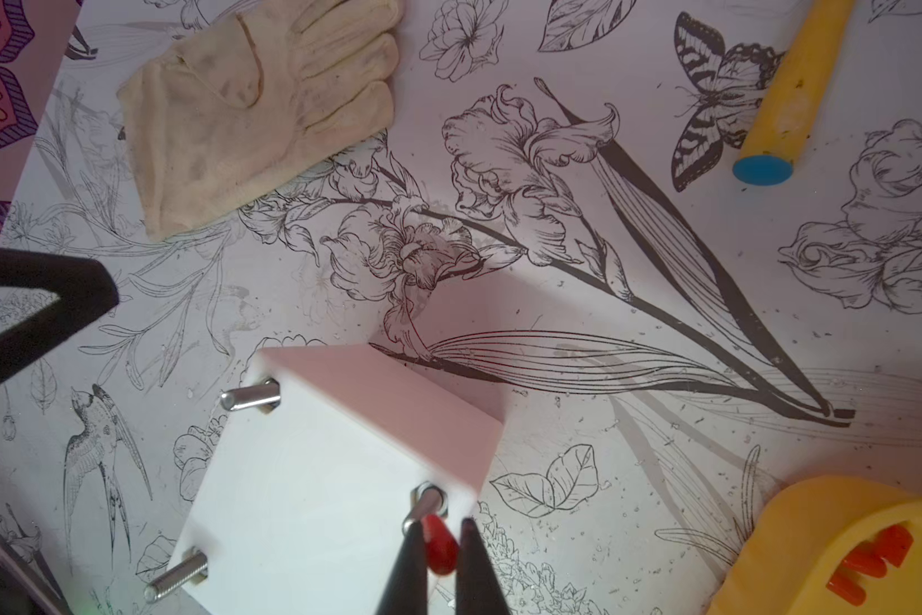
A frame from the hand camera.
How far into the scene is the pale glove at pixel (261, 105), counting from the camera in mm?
286

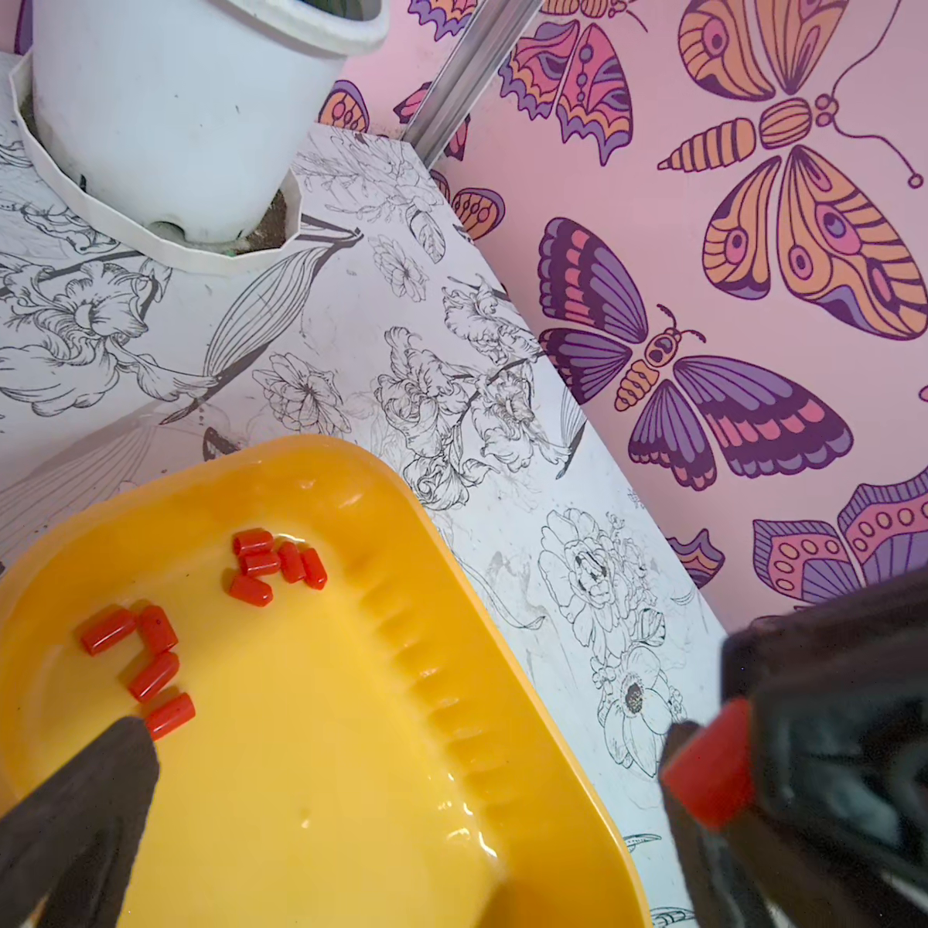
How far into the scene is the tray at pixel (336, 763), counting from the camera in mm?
226

